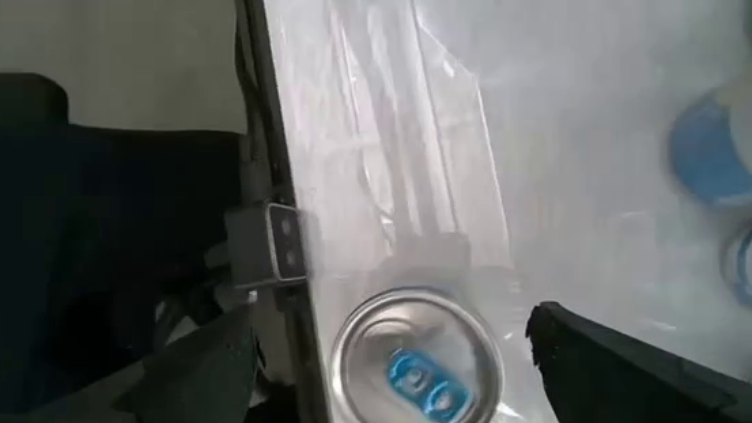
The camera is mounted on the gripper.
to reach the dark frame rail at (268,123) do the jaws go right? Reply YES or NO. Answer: NO
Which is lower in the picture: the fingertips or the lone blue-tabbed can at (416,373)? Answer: the lone blue-tabbed can at (416,373)
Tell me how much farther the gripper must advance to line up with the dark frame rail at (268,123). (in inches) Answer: 7.8
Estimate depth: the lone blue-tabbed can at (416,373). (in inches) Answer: 9.7
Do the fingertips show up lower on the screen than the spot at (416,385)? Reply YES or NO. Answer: NO
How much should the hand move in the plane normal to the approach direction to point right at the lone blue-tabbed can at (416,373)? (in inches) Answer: right: 0.9, down: 3.9
